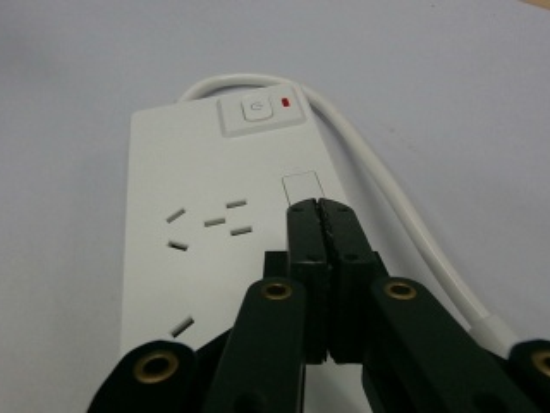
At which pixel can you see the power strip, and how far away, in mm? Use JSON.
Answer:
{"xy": [205, 224], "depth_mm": 136}

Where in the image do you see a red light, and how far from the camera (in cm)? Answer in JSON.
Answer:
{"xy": [286, 102], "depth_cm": 17.2}

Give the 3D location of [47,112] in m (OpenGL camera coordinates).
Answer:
(-0.135, 0.056, -0.224)

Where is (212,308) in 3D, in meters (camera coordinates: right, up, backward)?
(-0.019, -0.032, -0.116)

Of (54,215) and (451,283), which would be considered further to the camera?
(54,215)

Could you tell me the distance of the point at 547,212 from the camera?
0.515 ft

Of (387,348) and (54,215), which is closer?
(387,348)

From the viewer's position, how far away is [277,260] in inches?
3.60

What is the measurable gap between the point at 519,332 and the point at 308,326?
9.6 cm

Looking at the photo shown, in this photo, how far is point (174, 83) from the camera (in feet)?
0.762

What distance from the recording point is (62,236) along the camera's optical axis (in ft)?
0.551

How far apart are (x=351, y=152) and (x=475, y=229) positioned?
67 mm

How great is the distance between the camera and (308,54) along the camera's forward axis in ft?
0.795

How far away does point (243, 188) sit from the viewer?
145 mm

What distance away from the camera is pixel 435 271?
0.126 metres

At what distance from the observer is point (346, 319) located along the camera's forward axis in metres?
0.077

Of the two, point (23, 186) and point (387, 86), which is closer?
point (23, 186)

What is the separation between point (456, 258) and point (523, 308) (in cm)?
2.8

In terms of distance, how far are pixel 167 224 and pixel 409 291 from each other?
94 millimetres
